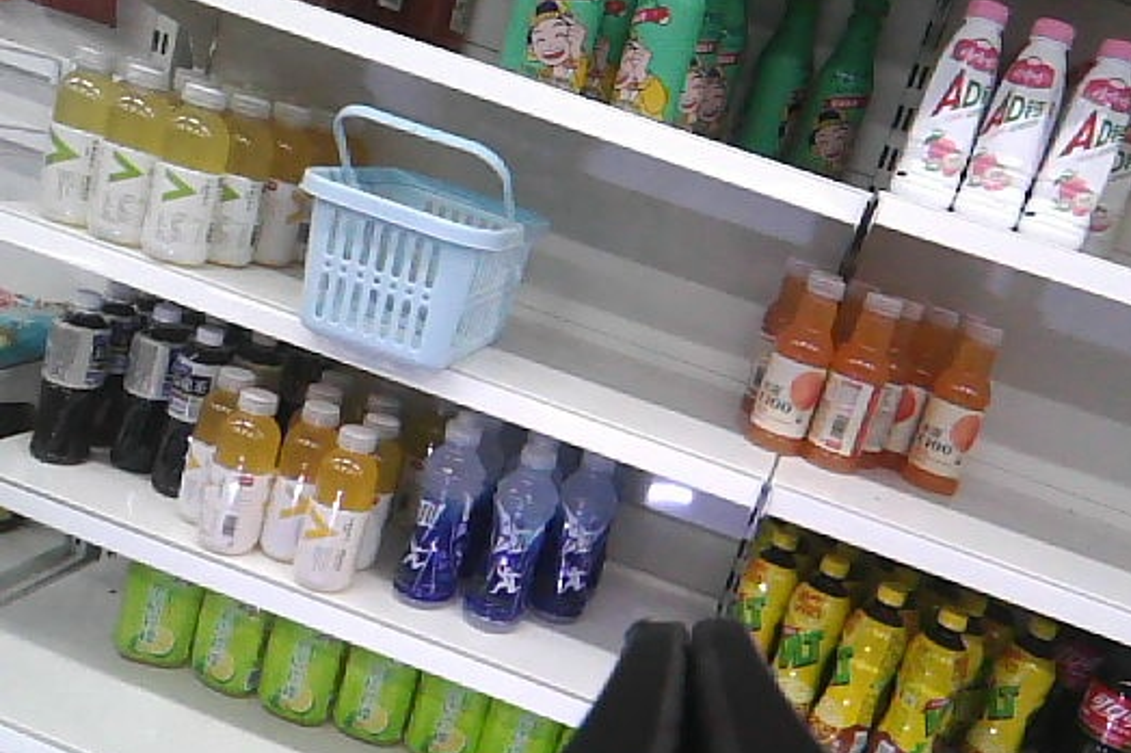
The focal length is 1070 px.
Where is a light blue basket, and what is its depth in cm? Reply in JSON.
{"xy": [416, 256], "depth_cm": 100.1}
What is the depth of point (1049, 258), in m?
0.945
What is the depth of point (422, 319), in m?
1.025
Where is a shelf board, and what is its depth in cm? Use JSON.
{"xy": [541, 667], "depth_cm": 117.4}
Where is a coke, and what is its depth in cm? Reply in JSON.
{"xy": [1121, 706], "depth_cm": 117.1}
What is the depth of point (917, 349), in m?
1.213
